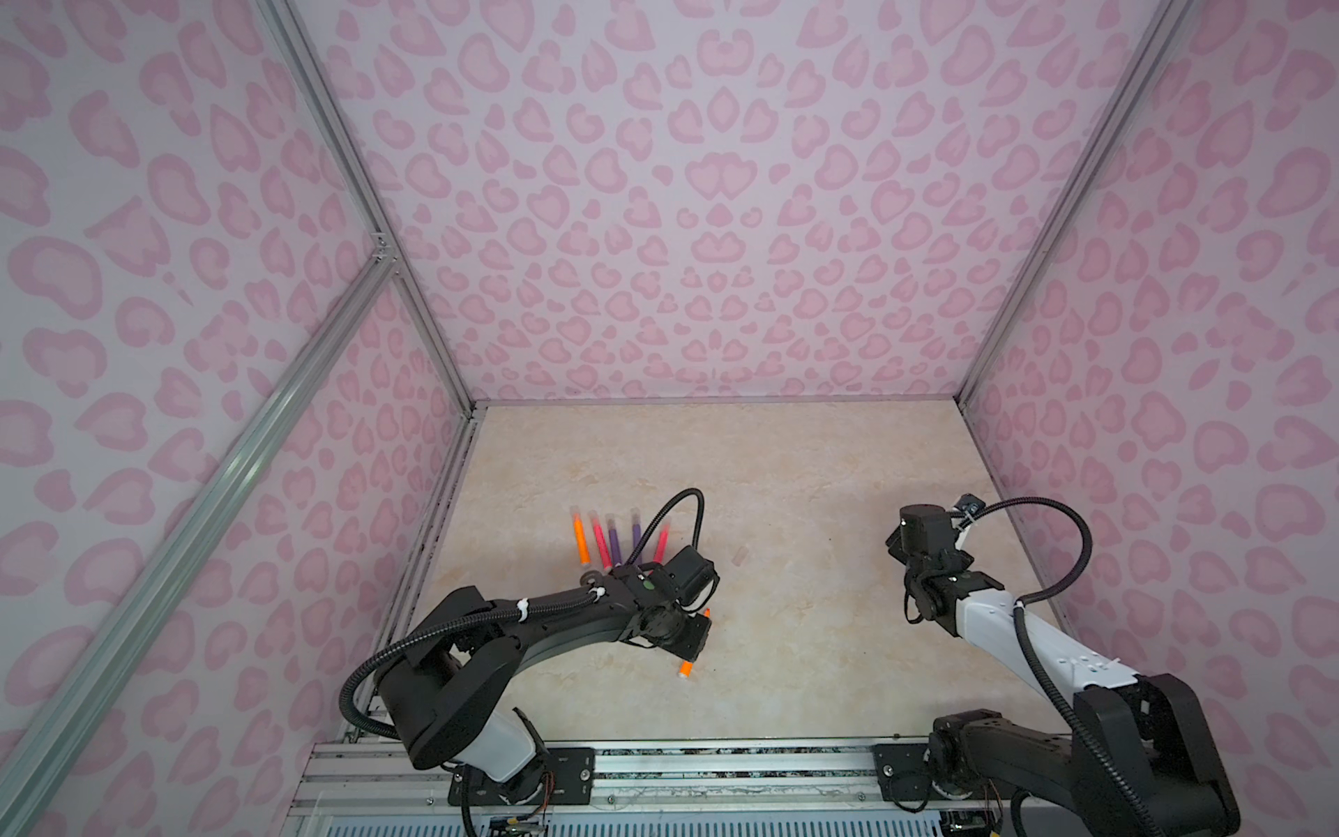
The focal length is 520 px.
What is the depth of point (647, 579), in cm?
65.4
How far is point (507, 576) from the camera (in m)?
0.958
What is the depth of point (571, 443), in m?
1.168
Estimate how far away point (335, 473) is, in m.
0.835
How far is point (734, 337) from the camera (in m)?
1.136
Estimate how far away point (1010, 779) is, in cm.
57.1
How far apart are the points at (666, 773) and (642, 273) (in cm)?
86.0
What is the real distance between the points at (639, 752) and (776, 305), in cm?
84.7
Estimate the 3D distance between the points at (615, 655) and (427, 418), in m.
0.655
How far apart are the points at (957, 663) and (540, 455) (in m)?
0.881
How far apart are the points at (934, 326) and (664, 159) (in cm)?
65.6
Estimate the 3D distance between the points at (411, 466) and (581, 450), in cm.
34.0
